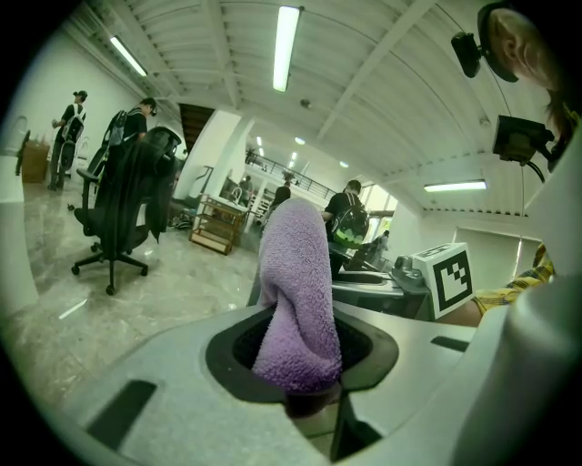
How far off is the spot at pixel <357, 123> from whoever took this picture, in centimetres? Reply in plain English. The spot at pixel <357, 123> has a depth from the camera of 185.0 centimetres.
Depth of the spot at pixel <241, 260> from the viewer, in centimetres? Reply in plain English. From the lens, the spot at pixel <241, 260> is about 215.7 centimetres away.
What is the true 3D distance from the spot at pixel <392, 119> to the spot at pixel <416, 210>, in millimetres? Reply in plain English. The 3D distance between the spot at pixel <392, 119> and the spot at pixel <416, 210> comes to 2998 millimetres.
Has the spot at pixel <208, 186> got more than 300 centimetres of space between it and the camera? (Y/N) N
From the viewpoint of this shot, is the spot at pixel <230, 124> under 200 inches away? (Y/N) Y
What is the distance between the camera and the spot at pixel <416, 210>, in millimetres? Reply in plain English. Looking through the camera, the spot at pixel <416, 210> is about 3292 millimetres away.
